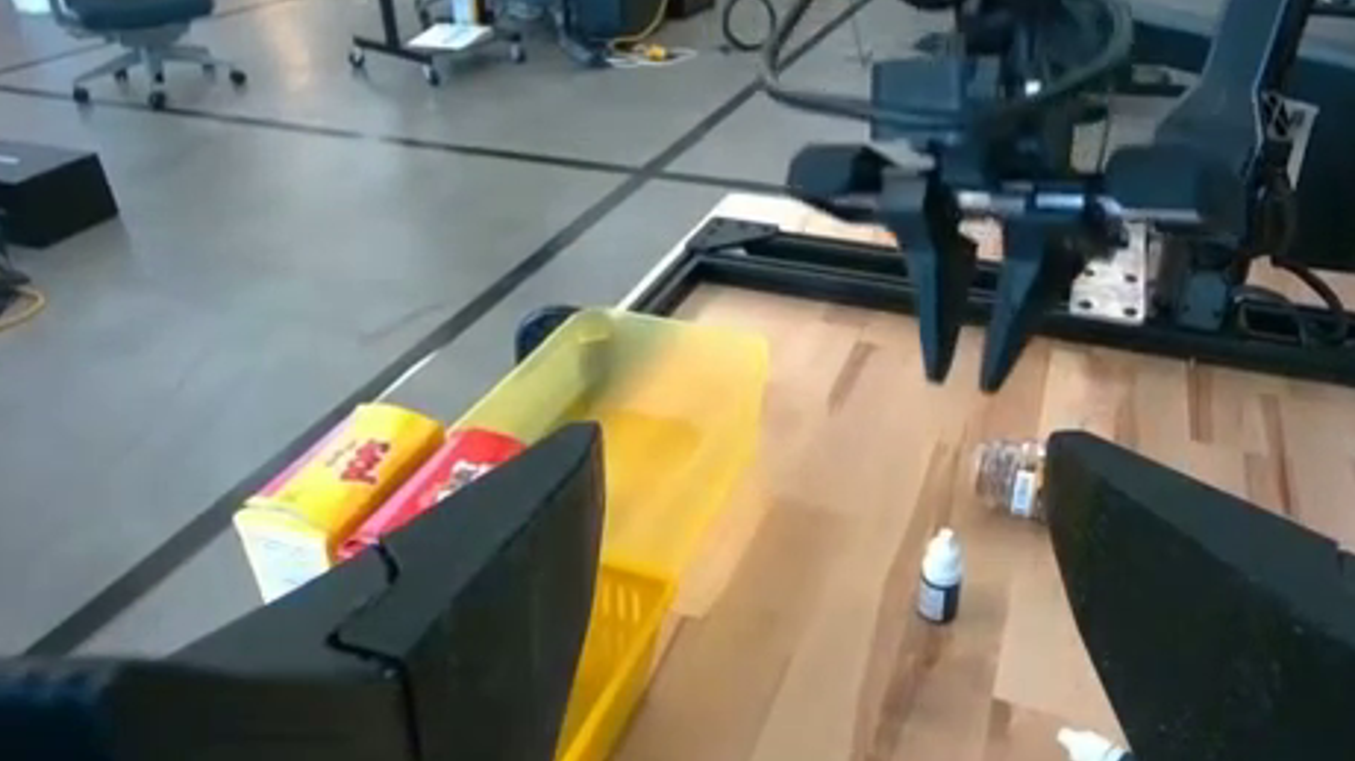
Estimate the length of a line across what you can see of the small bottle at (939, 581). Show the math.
True span: about 4.2 cm
Edges: (939, 533), (939, 621)
Apparent span = 621 - 533 = 88 px
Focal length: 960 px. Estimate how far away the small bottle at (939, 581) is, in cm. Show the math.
Depth = focal length * true span / apparent span = 960 * 4.2 / 88 = 45.8 cm
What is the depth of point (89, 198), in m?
2.904
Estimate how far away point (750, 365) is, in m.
0.546
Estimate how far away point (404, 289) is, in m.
2.538
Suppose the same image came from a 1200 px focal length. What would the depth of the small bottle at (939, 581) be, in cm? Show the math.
Depth = focal length * true span / apparent span = 1200 * 4.2 / 88 = 57.3 cm
